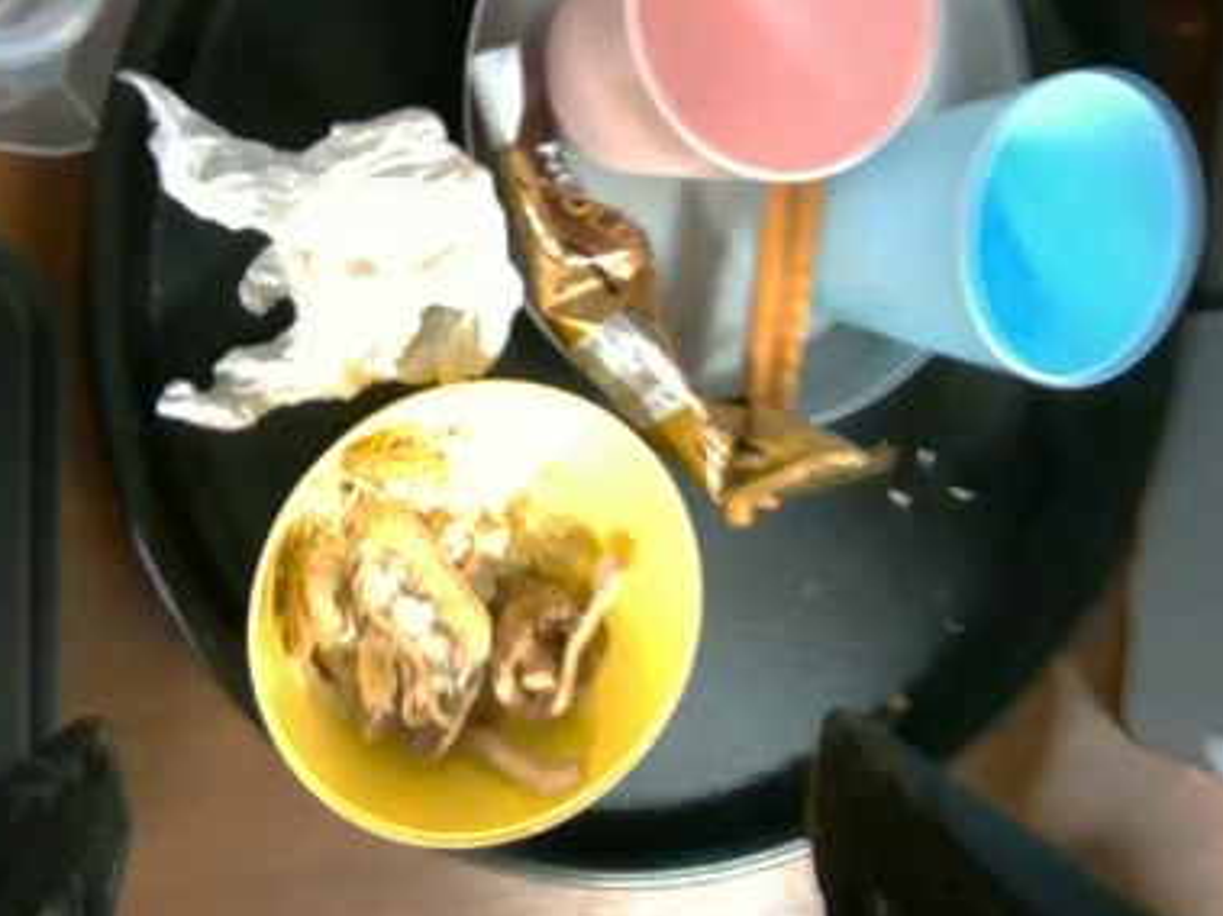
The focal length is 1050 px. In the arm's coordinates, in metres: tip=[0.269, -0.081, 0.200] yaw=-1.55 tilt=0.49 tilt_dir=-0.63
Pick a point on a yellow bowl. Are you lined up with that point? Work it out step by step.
Yellow bowl: pixel (434, 804)
Spot straight below the gripper: (242, 468)
Gap right in the image ≈ 0.045 m
Gap up in the image ≈ -0.086 m
Image right, in the arm's axes = (cos(yaw), sin(yaw)) = (cos(-1.55), sin(-1.55)) = (0.021, -1.000)
Image up, in the arm's axes = (-sin(yaw), cos(yaw)) = (1.000, 0.021)
Move = gap right × image right + gap up × image up = 0.045 × (0.021, -1.000) + (-0.086) × (1.000, 0.021) = (-0.085, -0.047) m
New position = tip + move = (0.269, -0.081) + (-0.085, -0.047) = (0.184, -0.128) m
Distance to move = √((-0.085)² + (-0.047)²) = 0.097 m
Lined up (within 0.02 m)? 0.097 ≥ 0.02, so no
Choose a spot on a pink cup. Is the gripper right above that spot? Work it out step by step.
Pink cup: pixel (792, 88)
Spot straight below the gripper: (242, 468)
Gap right in the image ≈ 0.116 m
Gap up in the image ≈ 0.096 m
Image right, in the arm's axes = (cos(yaw), sin(yaw)) = (cos(-1.55), sin(-1.55)) = (0.021, -1.000)
Image up, in the arm's axes = (-sin(yaw), cos(yaw)) = (1.000, 0.021)
Move = gap right × image right + gap up × image up = 0.116 × (0.021, -1.000) + 0.096 × (1.000, 0.021) = (0.098, -0.114) m
New position = tip + move = (0.269, -0.081) + (0.098, -0.114) = (0.367, -0.195) m
Distance to move = √(0.098² + (-0.114)²) = 0.150 m
Lined up (within 0.02 m)? 0.150 ≥ 0.02, so no
